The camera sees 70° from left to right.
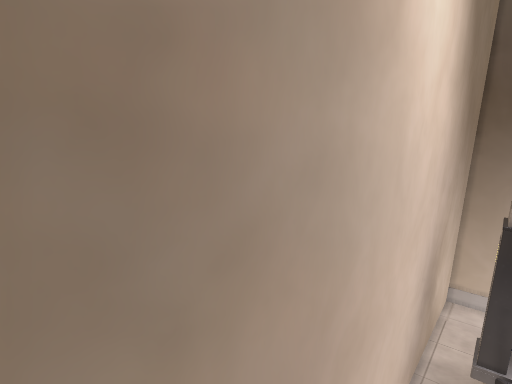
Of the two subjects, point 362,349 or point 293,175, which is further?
point 362,349

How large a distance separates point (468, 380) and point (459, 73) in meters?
1.636

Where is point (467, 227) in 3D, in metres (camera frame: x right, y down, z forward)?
(1.695, 0.284, 2.910)

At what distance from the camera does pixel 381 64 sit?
75.5 cm

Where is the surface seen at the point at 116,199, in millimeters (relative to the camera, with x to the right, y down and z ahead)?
(-111, 6, 288)

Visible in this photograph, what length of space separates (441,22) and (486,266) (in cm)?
237.2

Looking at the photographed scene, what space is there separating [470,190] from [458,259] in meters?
0.572

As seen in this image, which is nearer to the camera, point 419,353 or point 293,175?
point 293,175

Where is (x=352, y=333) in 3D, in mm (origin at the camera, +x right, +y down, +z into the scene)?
(238, 349, 897)

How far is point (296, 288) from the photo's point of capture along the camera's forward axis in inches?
23.19

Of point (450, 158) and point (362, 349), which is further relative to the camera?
point (450, 158)

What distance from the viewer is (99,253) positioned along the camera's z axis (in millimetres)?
283

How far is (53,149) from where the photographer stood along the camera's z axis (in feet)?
0.795

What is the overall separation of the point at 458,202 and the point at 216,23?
8.744 feet

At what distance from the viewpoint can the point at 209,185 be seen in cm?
37.6

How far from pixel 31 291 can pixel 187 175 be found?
15.7 centimetres

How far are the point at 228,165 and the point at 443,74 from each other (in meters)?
1.248

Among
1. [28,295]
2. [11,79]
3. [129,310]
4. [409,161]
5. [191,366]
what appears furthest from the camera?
[409,161]

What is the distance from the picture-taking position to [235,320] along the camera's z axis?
457 mm

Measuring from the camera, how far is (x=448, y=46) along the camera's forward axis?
132.7 centimetres

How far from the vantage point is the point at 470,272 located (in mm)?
2925

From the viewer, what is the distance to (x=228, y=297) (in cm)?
43.6

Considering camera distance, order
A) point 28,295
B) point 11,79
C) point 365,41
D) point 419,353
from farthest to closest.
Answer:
point 419,353 → point 365,41 → point 28,295 → point 11,79
